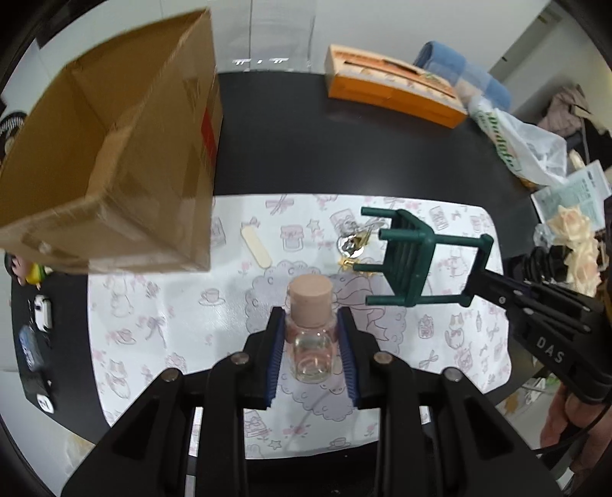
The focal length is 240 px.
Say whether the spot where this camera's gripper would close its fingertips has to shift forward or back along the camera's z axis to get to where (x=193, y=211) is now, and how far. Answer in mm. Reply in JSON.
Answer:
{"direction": "forward", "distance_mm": 96}

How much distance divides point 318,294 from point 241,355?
4.2 cm

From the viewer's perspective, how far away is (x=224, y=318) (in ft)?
0.94

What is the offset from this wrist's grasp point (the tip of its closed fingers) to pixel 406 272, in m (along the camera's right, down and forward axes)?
(0.069, -0.020, 0.031)

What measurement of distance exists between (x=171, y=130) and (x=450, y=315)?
0.45 m

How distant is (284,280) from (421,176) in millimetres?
317

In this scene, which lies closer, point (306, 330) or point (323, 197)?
point (306, 330)

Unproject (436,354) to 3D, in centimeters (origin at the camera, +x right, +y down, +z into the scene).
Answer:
(20.7, 16.8, 32.3)

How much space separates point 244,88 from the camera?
38.1 centimetres

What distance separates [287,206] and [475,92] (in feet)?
2.69

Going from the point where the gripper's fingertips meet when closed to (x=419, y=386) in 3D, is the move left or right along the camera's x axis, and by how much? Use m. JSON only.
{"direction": "right", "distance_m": 0.038}

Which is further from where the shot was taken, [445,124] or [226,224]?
[445,124]

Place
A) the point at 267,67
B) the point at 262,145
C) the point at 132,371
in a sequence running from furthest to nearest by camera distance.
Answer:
the point at 267,67 → the point at 262,145 → the point at 132,371

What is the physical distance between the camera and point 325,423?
272 millimetres

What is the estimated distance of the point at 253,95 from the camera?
14.93 inches

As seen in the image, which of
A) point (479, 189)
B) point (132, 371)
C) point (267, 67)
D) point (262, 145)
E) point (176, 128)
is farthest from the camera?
point (267, 67)

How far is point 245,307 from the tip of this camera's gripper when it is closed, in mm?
187

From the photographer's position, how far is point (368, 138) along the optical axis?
0.39 metres

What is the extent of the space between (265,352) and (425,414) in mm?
341

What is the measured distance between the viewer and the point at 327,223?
339 mm

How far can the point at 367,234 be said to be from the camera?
338 millimetres

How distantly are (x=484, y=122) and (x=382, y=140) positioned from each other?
14.80 inches

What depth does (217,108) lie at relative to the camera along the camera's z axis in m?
0.29

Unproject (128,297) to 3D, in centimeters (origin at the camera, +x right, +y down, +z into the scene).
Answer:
(-26.6, 6.5, 26.3)

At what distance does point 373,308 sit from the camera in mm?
323

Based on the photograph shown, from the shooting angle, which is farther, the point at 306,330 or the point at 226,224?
the point at 226,224

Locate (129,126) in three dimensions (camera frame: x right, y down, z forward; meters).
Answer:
(-0.103, -0.072, 0.089)
